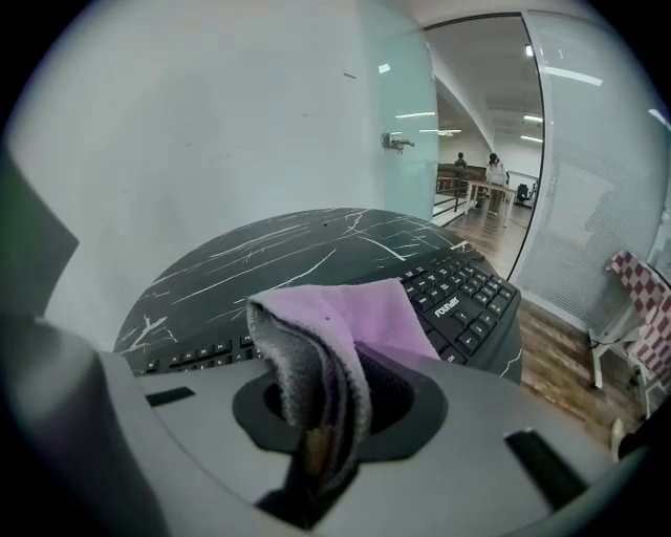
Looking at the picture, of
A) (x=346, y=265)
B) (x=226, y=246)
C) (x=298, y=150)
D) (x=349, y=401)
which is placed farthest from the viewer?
(x=298, y=150)

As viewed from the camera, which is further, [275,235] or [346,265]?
[275,235]

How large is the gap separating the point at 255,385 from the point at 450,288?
0.19 metres

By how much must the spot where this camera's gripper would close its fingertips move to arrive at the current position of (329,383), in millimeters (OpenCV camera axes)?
(2, 9, -33)

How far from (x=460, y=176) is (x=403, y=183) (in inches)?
138.26

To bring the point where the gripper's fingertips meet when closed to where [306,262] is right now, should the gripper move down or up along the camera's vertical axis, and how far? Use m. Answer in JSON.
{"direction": "up", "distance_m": 0.061}

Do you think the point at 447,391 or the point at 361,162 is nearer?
the point at 447,391

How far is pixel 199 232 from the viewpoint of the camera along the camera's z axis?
0.46 m

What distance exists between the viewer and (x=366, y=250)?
0.30 metres

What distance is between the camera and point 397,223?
1.366 ft

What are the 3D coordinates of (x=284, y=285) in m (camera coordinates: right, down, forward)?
(-0.080, 0.028, 0.227)

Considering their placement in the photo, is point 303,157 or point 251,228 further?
point 303,157

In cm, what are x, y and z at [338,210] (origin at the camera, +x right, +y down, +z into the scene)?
(-0.3, -22.6, 61.0)

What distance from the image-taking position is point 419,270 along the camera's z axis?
19.0 centimetres

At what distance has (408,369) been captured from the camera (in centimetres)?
6.5

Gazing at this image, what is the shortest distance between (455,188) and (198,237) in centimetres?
450.7

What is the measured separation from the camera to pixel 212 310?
7.42 inches

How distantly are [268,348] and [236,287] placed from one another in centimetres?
20.4

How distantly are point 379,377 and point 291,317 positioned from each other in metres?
0.06

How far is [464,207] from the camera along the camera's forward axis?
293.7 cm

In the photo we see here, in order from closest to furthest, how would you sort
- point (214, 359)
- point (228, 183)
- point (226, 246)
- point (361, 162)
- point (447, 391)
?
point (447, 391) → point (214, 359) → point (226, 246) → point (228, 183) → point (361, 162)

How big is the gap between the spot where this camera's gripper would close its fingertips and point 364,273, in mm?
143

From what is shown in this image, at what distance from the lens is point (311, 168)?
64.0cm

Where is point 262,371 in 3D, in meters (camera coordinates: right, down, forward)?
(-0.037, 0.051, 0.064)

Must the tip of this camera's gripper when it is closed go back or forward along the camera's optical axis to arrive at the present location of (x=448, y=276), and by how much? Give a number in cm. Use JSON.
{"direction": "forward", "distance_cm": 6.8}

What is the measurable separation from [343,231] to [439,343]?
0.33 meters

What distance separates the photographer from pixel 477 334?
108 mm
